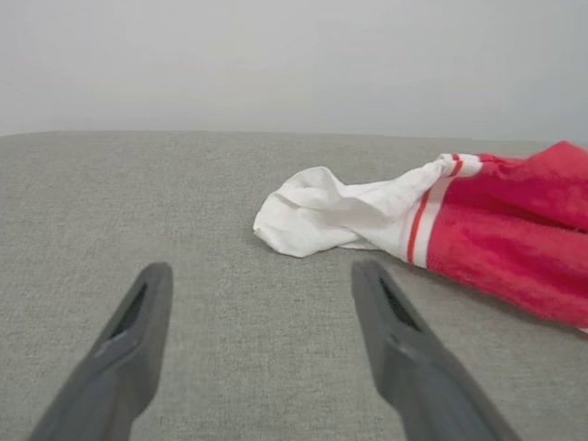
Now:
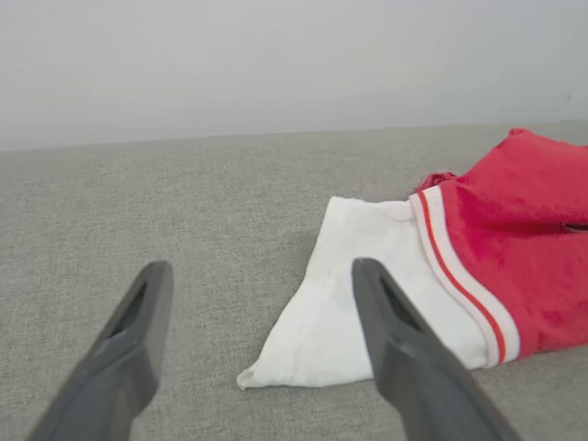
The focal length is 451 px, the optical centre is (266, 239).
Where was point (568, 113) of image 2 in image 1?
out of view
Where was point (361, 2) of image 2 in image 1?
[467, 14]
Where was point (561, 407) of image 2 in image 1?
out of view
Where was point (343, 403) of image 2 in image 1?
hidden
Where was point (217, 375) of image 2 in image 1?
[312, 344]
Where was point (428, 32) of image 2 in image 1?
[533, 48]
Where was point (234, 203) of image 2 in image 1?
hidden
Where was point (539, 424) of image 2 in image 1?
out of view
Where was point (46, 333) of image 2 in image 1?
hidden
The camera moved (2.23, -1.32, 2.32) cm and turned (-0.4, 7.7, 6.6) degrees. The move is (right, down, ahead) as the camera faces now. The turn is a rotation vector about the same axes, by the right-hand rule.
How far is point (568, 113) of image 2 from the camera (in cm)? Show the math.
Match in image 1: out of view, so can't triangulate
Estimated depth ≈ 68.9 cm
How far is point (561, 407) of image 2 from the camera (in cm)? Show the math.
Match in image 1: out of view, so can't triangulate
Estimated depth ≈ 21.1 cm
